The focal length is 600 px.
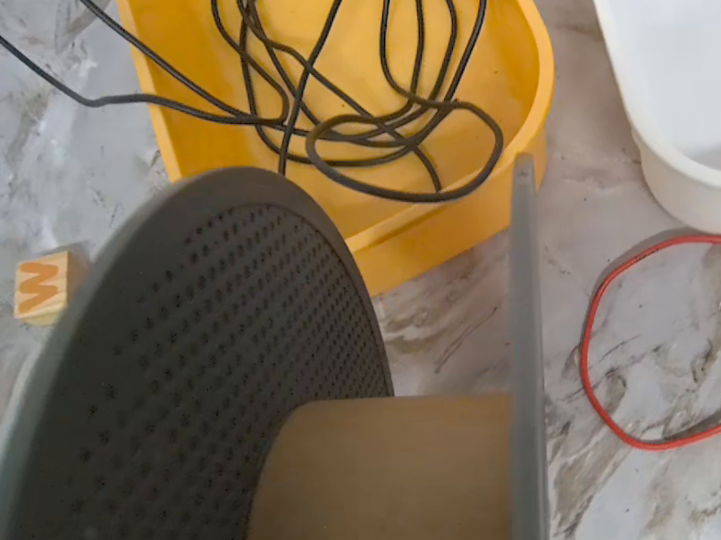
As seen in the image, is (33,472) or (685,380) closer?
(33,472)

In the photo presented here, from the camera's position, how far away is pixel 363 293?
0.558 feet

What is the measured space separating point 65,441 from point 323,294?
7.2 cm

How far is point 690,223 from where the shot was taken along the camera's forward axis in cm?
24.7

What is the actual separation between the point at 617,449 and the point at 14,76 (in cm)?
41.0

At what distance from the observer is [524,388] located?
0.240ft

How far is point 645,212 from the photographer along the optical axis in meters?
0.269

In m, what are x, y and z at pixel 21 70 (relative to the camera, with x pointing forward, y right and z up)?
(0.460, -0.186, 0.102)

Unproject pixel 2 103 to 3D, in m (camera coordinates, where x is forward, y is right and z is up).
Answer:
(0.457, -0.196, 0.084)

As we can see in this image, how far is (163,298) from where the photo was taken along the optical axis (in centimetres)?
10.6

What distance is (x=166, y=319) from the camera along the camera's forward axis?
0.106 meters

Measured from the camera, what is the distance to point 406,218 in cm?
24.5

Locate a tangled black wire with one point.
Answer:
(340, 131)

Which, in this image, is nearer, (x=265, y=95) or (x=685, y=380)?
(x=685, y=380)

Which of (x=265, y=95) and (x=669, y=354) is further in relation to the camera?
(x=265, y=95)

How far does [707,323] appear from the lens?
23.9 cm

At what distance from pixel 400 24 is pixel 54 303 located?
222 millimetres

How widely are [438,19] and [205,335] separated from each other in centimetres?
28.0
